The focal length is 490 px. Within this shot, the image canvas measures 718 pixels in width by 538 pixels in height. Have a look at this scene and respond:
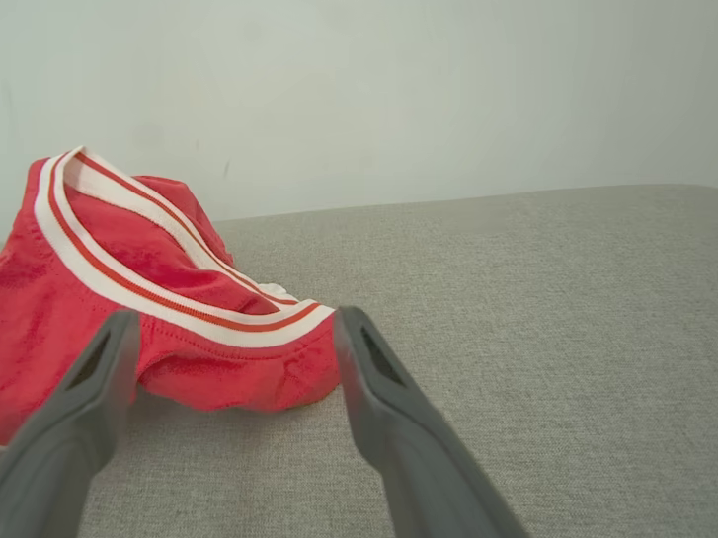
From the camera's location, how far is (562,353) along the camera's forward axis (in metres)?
0.27

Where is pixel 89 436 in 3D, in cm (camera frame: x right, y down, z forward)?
(-4.5, 2.8, 7.3)

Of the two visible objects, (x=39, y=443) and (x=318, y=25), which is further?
(x=318, y=25)

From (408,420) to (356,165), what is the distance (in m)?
0.57

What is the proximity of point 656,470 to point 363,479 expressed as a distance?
116 mm

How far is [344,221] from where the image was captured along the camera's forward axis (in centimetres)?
43.9

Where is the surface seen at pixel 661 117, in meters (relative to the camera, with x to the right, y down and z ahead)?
(0.338, -0.170, 0.635)

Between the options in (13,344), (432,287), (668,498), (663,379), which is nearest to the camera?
(13,344)

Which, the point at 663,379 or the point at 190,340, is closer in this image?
the point at 190,340

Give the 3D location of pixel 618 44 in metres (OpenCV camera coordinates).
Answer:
(0.275, -0.240, 0.600)

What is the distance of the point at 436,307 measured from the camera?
1.002 feet

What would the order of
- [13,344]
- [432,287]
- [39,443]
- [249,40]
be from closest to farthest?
[39,443] → [13,344] → [432,287] → [249,40]

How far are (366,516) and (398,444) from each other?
0.13m

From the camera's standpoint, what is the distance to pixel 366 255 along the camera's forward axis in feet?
1.21

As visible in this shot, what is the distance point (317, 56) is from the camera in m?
0.58

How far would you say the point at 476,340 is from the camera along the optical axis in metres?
0.28

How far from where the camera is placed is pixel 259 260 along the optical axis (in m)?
0.37

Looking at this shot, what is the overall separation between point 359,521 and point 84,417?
0.486ft

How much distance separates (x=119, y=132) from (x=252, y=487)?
546 millimetres

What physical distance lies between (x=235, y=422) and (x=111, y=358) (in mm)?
155

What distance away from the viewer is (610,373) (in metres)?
0.26

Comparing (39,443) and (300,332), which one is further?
(300,332)

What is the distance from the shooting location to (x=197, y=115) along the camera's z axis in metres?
0.59
